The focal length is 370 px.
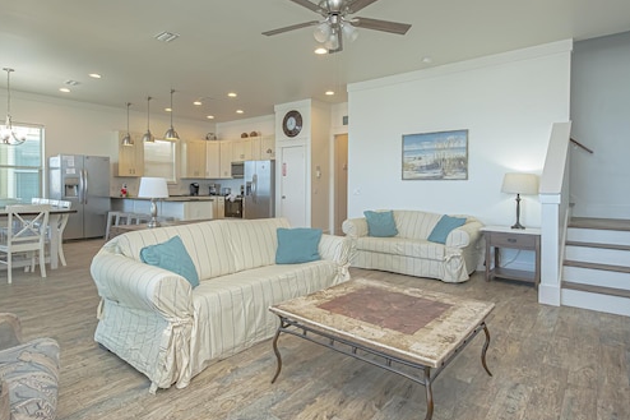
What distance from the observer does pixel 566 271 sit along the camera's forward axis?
409cm

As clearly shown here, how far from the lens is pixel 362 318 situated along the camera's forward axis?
2.15 meters

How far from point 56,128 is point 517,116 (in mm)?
8414

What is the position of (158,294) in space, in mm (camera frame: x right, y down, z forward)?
(-925, 491, 2149)

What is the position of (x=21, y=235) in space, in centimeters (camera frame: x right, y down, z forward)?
(-409, 35, 495)

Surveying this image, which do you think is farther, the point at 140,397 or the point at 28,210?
the point at 28,210

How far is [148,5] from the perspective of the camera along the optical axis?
3.40 m

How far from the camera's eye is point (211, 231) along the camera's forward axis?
3.26 metres

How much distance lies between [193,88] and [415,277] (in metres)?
4.96

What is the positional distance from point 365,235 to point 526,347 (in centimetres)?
294

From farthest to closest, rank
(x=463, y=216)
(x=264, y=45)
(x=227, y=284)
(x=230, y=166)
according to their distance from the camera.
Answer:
(x=230, y=166)
(x=463, y=216)
(x=264, y=45)
(x=227, y=284)

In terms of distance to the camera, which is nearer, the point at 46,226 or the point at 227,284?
the point at 227,284

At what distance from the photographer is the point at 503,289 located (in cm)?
444

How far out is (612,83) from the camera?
517 cm

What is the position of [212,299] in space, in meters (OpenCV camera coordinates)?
(-0.70, 0.60, 2.49)

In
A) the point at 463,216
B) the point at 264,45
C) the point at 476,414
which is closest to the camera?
the point at 476,414

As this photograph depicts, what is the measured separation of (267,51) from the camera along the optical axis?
4.66m

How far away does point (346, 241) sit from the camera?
3648mm

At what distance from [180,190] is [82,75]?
4204 millimetres

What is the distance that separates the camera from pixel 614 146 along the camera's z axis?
17.2 ft

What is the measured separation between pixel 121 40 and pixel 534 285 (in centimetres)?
578

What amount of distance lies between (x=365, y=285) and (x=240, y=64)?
3.85 m
